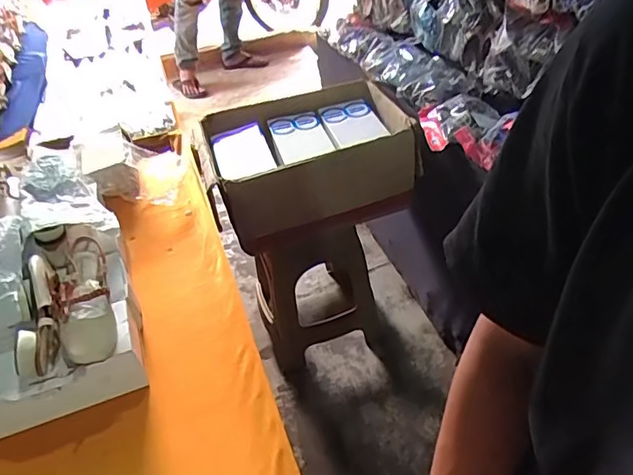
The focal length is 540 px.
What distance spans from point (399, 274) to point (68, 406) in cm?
132.2

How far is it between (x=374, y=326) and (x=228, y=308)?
0.864m

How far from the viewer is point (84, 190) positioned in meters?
1.088

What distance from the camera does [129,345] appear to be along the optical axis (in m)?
0.842

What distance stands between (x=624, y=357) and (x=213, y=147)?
1287 mm

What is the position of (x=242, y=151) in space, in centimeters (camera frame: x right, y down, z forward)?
(-20.4, -23.7, 147.5)

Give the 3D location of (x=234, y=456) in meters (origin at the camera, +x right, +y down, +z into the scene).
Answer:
(-0.121, 0.322, 0.789)

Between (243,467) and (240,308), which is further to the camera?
(240,308)

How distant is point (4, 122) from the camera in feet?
5.648

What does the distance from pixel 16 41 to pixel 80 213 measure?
1.556 metres

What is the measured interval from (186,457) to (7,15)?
2.206 meters

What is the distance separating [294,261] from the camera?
4.870 feet

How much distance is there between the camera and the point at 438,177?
4.747ft

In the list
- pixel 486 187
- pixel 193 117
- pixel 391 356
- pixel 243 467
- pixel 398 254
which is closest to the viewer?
pixel 486 187

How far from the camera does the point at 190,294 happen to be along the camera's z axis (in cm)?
105.4

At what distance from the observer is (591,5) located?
1.006 meters

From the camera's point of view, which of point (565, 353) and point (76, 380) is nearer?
point (565, 353)

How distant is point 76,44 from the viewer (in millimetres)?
2109

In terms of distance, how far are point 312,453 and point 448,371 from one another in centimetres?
47.6

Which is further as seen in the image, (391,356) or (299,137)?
(391,356)

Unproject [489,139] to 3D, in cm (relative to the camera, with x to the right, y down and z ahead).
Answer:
(40.3, -22.7, 124.9)

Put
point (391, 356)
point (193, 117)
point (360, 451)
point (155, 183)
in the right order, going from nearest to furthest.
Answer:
point (155, 183)
point (360, 451)
point (391, 356)
point (193, 117)

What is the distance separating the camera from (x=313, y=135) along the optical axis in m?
1.533
